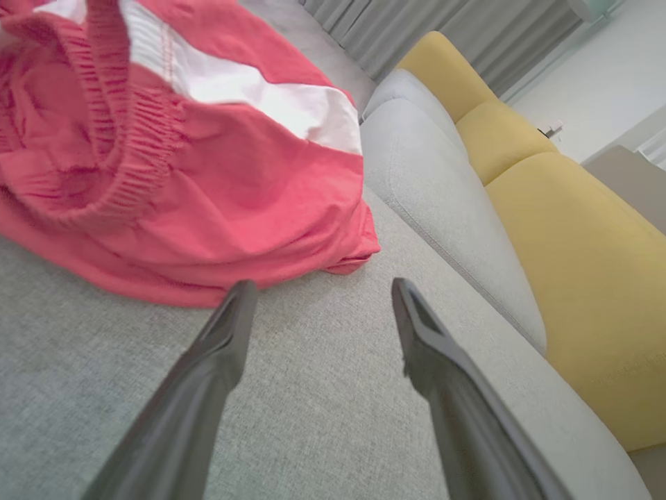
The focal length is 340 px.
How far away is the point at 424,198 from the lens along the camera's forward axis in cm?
67.5

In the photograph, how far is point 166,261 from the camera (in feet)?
0.448

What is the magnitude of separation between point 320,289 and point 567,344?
812mm

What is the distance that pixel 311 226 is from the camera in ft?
0.578

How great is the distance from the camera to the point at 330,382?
191mm

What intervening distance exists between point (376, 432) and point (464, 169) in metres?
1.135

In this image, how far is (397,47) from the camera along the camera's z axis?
3.303 metres

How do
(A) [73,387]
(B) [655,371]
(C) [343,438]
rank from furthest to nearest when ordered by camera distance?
(B) [655,371], (C) [343,438], (A) [73,387]

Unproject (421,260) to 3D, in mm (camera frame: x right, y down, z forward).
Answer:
(101, 13, 387)

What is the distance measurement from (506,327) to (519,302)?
1.063 ft

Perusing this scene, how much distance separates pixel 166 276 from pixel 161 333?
0.084 feet

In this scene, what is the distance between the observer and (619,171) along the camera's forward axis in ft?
4.937

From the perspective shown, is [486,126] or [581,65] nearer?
[486,126]

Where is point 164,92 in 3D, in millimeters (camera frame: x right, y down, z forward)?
(-59, -55, 118)

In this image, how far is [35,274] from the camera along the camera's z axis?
0.419ft

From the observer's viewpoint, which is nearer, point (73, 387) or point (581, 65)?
point (73, 387)

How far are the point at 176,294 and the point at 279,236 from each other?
54 mm

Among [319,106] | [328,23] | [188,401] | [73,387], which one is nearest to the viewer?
[188,401]

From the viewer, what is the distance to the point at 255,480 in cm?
13.9

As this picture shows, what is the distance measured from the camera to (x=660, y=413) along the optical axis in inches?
27.45

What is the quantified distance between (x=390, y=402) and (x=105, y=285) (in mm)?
173

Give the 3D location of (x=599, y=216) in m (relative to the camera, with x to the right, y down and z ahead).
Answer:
(0.781, -0.098, 0.996)

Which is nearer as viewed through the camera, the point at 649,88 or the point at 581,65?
the point at 649,88
